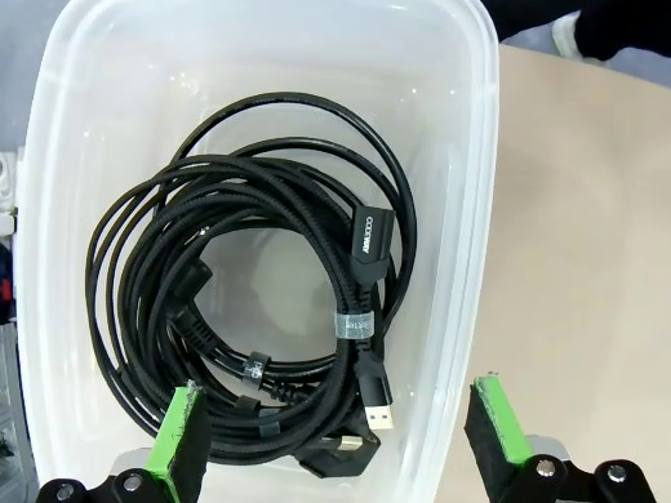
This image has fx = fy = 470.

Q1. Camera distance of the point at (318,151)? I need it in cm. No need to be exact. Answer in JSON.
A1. {"result_cm": 27}

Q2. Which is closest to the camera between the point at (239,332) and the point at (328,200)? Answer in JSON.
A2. {"result": "point at (328,200)"}

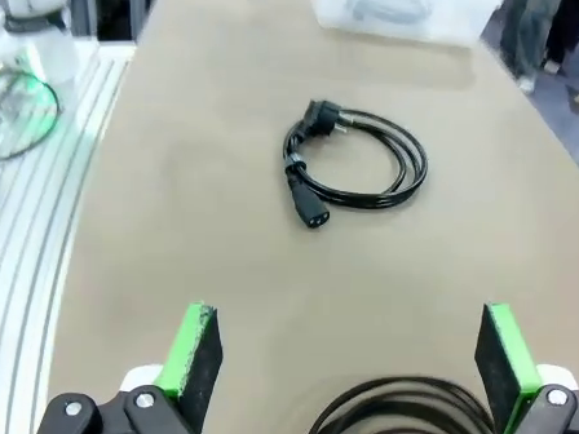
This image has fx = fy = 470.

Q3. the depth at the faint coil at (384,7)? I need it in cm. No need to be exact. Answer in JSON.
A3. {"result_cm": 67}

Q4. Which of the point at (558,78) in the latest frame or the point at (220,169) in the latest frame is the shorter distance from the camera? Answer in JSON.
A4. {"result": "point at (220,169) in the latest frame"}

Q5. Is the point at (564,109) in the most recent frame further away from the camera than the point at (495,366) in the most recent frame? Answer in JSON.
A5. {"result": true}

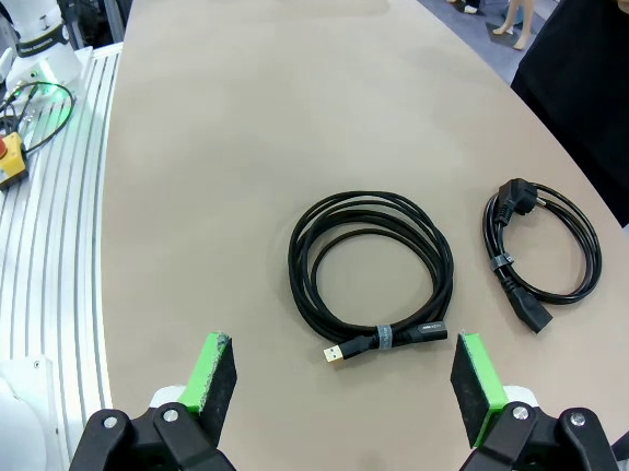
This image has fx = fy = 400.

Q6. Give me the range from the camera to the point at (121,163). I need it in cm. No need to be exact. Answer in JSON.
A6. {"result_cm": 43}

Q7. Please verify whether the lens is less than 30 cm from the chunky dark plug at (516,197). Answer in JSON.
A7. {"result": false}

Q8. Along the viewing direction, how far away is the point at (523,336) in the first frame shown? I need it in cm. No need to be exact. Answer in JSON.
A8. {"result_cm": 28}

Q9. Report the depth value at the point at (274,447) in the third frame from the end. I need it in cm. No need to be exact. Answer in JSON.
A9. {"result_cm": 22}

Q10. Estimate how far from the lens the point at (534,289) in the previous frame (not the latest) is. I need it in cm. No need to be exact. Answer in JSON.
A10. {"result_cm": 40}

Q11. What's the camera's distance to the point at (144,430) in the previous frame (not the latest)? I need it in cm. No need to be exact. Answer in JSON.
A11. {"result_cm": 9}

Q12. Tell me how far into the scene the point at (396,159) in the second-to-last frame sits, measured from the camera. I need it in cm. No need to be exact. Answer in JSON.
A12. {"result_cm": 51}

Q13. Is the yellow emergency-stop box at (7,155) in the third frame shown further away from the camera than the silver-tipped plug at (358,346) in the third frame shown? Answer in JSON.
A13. {"result": true}

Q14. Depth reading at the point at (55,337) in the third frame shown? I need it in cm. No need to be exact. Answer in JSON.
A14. {"result_cm": 45}

